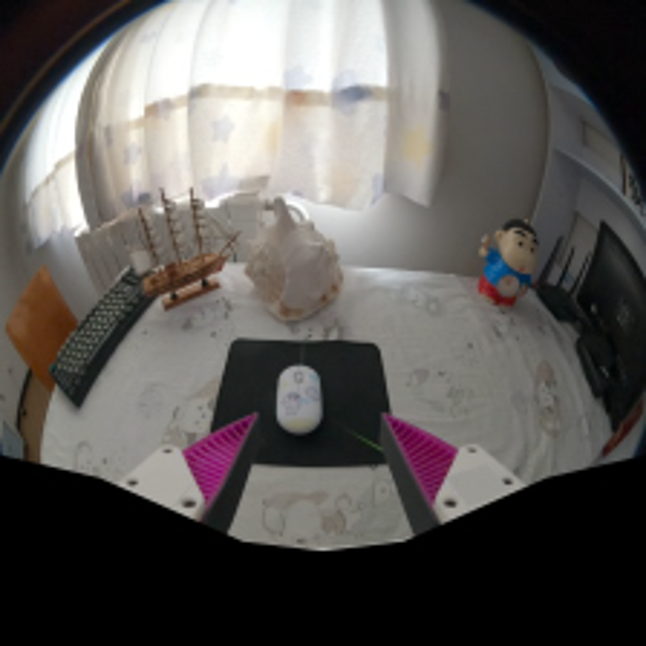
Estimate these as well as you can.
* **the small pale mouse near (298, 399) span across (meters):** 0.06
